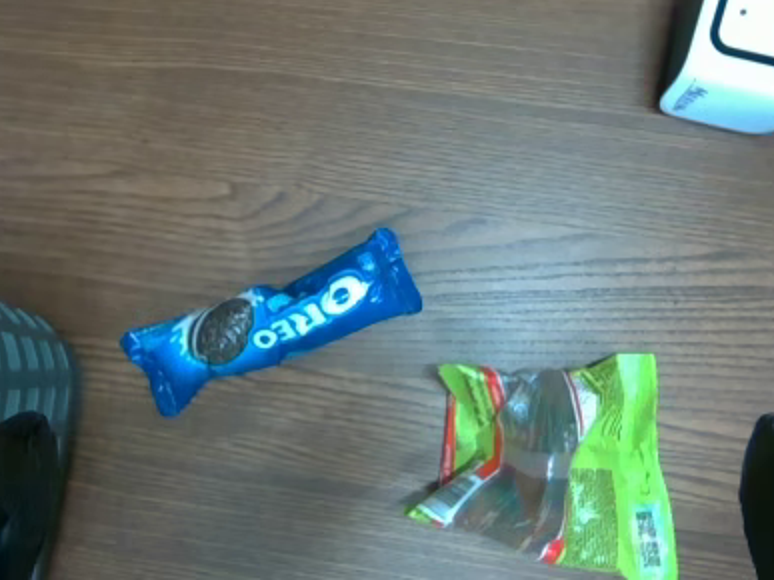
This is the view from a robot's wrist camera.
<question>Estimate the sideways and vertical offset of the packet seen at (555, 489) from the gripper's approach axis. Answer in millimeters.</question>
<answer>The sideways and vertical offset from the gripper's axis to the packet seen at (555, 489) is 98 millimeters to the right and 242 millimeters down.</answer>
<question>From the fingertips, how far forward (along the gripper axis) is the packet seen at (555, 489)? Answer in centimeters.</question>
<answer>I'd say 20.7 centimeters.</answer>
